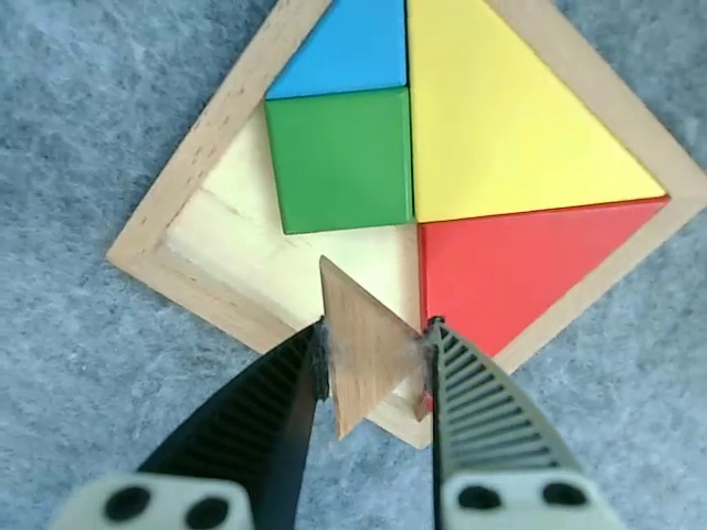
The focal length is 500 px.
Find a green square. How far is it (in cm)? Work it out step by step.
Location: (341, 161)
Edges: (275, 168), (410, 154)
Size in the image = sqrt((410 - 275)^2 + (168 - 154)^2) = 136 px
Actual size: about 3.5 cm
Depth = focal length * actual size / size in the image = 500 * 3.5 / 136 = 12.9 cm
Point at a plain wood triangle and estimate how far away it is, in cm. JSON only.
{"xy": [365, 354], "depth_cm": 12.0}
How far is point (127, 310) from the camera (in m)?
0.15
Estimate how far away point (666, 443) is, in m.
0.19
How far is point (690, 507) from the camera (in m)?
0.21
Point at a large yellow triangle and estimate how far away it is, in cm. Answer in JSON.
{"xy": [509, 109], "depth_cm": 12.5}
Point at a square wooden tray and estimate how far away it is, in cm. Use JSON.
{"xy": [190, 166], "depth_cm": 12.8}
